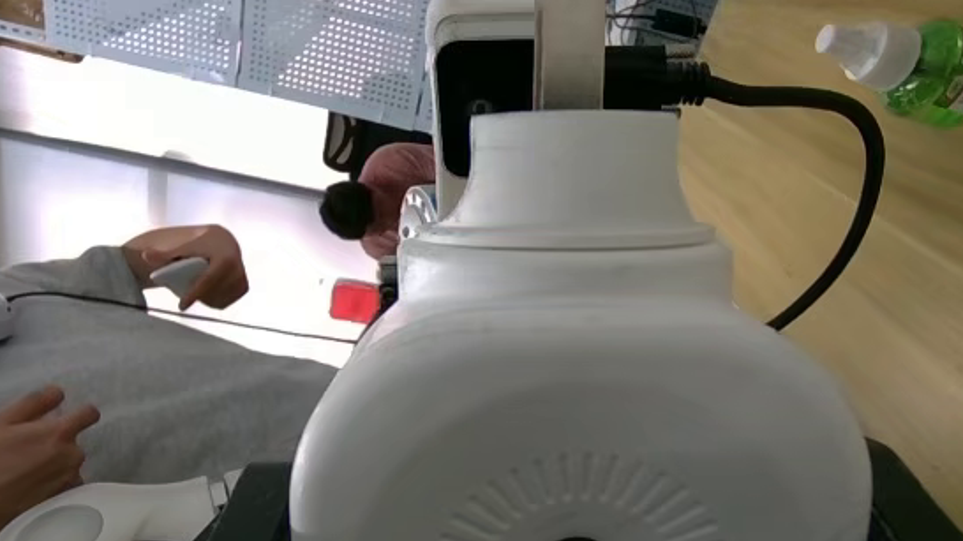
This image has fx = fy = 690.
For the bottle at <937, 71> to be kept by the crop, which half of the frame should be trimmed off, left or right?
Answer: Left.
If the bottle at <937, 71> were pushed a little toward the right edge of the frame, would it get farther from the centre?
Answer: Yes.
